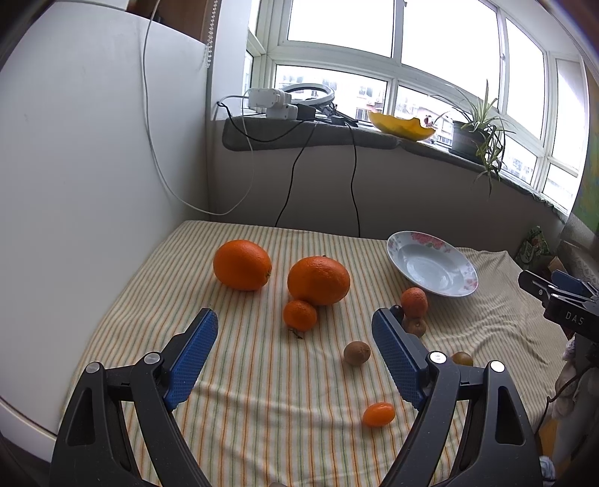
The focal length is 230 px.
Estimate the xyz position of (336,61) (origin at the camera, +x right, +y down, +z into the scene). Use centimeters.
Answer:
(21.5, -96.5, 88.4)

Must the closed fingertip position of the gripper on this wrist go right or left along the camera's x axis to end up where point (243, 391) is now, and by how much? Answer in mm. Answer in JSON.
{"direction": "left", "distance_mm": 46}

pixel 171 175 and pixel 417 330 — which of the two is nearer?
pixel 417 330

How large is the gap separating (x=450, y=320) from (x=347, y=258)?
0.193 meters

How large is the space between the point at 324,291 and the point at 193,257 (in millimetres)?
211

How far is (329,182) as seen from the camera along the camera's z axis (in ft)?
1.768

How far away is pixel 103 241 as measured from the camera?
21.5 cm

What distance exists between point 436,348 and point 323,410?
158 millimetres

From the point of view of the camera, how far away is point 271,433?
0.144m

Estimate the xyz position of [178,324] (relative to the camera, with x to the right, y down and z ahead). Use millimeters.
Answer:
(-133, 86, 228)

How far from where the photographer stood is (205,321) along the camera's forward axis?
0.316 feet

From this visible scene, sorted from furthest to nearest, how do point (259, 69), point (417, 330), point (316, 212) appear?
point (259, 69)
point (316, 212)
point (417, 330)

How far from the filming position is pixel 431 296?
303 millimetres

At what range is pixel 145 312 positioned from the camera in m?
0.232

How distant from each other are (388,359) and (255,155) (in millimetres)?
517

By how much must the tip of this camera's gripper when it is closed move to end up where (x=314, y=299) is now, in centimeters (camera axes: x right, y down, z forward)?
(2.2, 2.1, 11.8)

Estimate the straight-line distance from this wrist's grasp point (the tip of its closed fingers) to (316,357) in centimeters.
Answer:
11.3

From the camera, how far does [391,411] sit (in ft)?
0.480

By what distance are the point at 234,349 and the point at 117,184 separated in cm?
25.4

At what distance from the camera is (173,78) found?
282 millimetres

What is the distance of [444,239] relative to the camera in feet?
2.018

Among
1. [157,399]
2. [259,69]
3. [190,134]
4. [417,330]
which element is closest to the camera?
[157,399]

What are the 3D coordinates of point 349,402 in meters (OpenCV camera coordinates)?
(0.050, 0.141, 0.174)

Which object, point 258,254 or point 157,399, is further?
point 258,254

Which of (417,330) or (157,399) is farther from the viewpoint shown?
(417,330)

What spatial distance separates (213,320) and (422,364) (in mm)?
96

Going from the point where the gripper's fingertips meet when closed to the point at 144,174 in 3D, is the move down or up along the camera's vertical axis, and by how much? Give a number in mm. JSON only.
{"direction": "up", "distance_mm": 149}
